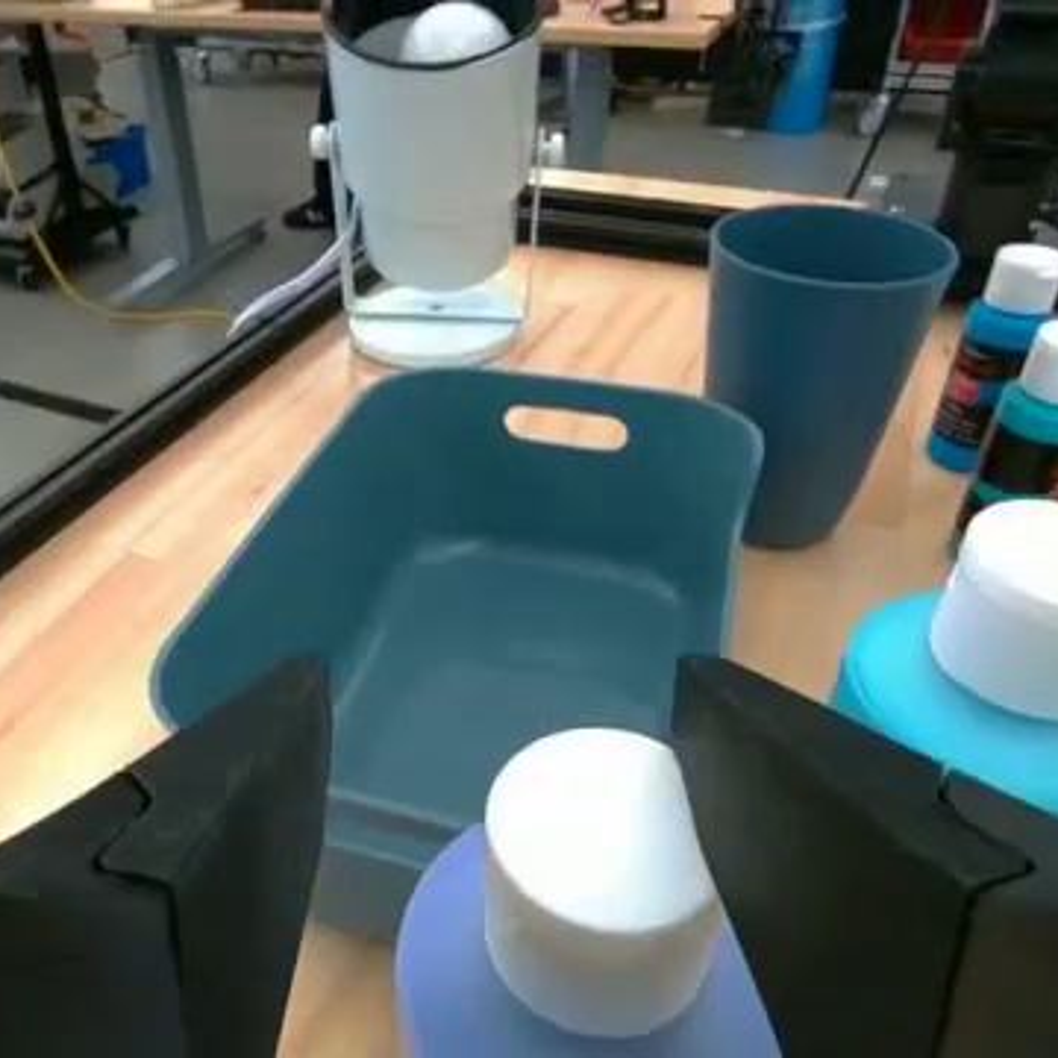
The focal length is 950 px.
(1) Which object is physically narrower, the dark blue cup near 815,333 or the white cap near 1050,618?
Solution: white cap
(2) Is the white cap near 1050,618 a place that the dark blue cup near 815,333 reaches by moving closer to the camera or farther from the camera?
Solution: closer
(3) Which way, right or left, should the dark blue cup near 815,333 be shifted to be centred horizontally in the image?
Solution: left
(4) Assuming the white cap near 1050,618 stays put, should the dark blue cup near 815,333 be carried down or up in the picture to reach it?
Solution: down
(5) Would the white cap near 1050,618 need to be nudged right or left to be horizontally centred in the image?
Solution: left
